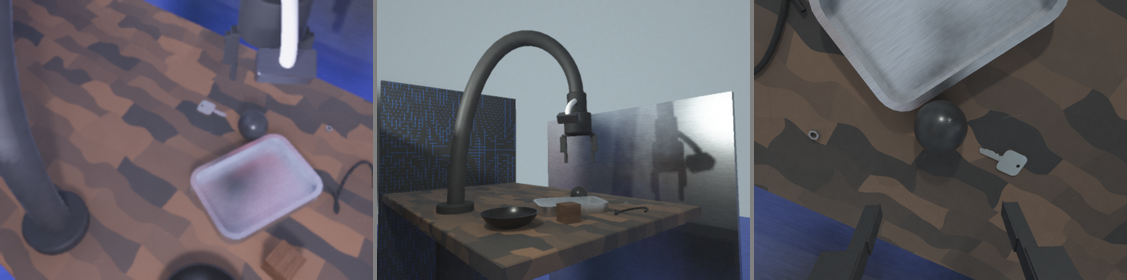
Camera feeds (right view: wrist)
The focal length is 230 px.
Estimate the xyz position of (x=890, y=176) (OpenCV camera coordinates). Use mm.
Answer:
(-57, 41, 267)

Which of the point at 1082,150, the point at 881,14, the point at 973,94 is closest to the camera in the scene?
the point at 881,14

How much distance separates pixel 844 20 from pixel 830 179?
6.74 inches

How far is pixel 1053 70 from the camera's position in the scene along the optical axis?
0.21 meters

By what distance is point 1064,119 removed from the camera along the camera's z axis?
9.26 inches

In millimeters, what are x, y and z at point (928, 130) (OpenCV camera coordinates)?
(-9, -8, 191)

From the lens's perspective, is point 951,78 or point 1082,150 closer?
point 951,78

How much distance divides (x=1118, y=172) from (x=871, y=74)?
0.925ft

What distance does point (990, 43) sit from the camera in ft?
0.67

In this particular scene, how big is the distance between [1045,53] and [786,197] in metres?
0.32

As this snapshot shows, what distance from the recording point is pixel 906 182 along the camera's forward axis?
0.27 m

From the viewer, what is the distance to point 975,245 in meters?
0.31

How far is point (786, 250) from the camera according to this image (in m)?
0.46

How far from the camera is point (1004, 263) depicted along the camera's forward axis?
32.8 cm

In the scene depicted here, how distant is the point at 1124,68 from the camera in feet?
0.70

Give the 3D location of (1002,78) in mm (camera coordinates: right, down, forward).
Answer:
(59, -57, 219)

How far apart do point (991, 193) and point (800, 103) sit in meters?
0.23

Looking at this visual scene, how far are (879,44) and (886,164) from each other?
0.407 ft

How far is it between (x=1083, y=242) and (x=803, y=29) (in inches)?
15.72

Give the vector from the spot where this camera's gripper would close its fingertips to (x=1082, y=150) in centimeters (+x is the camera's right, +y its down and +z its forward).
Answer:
(15.1, -2.9, 11.2)

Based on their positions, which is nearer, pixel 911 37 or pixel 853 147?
pixel 911 37

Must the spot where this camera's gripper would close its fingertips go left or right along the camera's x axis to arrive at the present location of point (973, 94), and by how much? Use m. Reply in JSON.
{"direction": "right", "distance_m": 0.031}

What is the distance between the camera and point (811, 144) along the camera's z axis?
25.1 centimetres

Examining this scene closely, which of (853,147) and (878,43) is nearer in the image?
(878,43)

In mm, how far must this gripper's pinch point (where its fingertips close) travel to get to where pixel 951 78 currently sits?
109

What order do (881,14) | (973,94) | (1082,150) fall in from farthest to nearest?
(1082,150) → (973,94) → (881,14)
